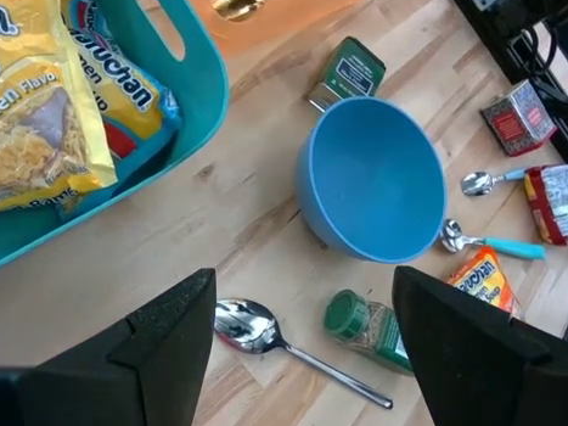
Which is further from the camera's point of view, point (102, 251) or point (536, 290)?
point (536, 290)

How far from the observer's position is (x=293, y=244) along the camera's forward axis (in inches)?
14.60

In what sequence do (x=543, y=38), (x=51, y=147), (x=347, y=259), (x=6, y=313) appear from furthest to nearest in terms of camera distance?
(x=543, y=38) > (x=347, y=259) > (x=6, y=313) > (x=51, y=147)

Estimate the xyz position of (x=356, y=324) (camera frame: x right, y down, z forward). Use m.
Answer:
(0.062, 0.095, 0.337)

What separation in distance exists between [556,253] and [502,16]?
1.123 ft

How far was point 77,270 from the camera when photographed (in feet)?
0.929

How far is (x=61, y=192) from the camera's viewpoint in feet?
0.781

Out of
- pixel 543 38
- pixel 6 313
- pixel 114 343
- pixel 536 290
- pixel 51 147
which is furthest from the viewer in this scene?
pixel 543 38

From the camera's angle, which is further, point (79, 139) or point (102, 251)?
point (102, 251)

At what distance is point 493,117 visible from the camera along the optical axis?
21.13 inches

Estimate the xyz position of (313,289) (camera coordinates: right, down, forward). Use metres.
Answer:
(0.027, 0.071, 0.369)

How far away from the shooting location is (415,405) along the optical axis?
0.392m

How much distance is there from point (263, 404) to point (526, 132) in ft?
1.525

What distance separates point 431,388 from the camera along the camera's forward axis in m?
0.088

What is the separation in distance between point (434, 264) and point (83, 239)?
35.8 centimetres

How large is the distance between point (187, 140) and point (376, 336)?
225mm

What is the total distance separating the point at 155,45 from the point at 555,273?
1.874ft

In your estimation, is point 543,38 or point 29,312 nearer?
point 29,312

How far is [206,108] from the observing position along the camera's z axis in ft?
0.836

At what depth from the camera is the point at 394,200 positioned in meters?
0.406

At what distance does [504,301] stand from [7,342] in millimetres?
456

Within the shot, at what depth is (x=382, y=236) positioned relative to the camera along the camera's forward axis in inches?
15.20

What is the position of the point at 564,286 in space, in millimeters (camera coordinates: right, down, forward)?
(386, 101, 549)
